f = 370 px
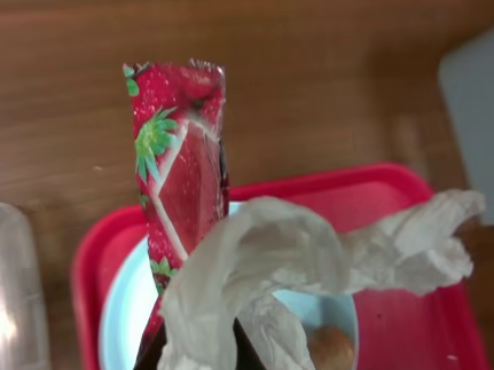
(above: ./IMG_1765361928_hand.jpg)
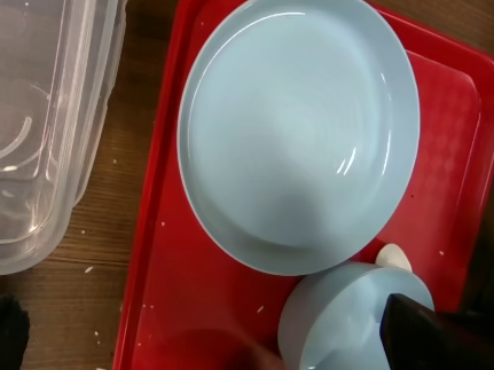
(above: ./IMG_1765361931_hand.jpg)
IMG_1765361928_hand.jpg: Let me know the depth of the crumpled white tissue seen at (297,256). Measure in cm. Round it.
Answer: 10
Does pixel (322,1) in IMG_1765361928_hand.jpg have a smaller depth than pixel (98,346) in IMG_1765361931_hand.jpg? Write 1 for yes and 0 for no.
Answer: 0
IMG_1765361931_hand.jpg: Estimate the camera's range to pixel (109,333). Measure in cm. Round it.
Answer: 23
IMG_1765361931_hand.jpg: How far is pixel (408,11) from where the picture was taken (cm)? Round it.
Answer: 29
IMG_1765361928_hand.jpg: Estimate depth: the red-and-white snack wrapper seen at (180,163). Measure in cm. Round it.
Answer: 9
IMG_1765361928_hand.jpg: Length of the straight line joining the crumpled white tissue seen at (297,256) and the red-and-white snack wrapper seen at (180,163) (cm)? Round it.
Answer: 4
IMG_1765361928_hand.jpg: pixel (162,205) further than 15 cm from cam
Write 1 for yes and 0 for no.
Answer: 0
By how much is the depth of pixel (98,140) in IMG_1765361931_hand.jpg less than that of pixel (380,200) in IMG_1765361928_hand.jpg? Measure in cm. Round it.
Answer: 13
